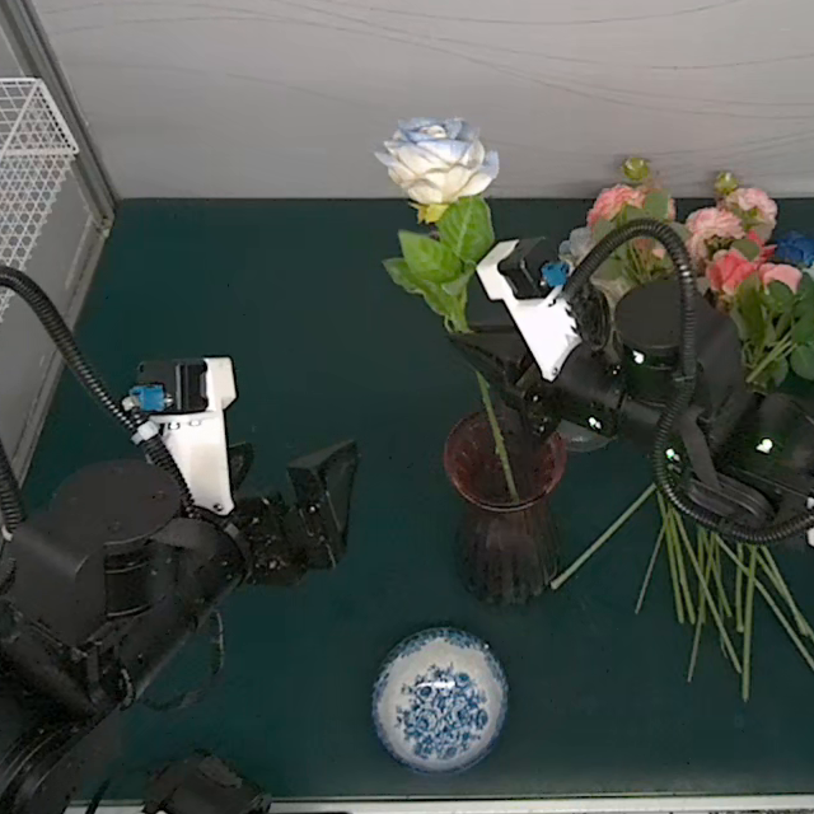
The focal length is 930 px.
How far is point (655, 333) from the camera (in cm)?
54.4
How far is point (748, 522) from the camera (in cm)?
54.6
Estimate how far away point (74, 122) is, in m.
1.158
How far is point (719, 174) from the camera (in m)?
1.215
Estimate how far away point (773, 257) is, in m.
1.122
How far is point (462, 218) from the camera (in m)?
0.635
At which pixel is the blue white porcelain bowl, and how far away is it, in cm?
(439, 698), 82.9 cm
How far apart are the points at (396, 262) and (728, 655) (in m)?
0.492
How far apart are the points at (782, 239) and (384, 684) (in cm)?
68.2
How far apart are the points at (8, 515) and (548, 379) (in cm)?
32.9
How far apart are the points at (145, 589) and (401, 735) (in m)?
0.434
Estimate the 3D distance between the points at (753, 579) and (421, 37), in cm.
69.7
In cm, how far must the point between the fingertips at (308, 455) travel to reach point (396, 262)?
14.8
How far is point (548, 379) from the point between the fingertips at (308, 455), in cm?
17.5
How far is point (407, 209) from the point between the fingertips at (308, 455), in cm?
18.4
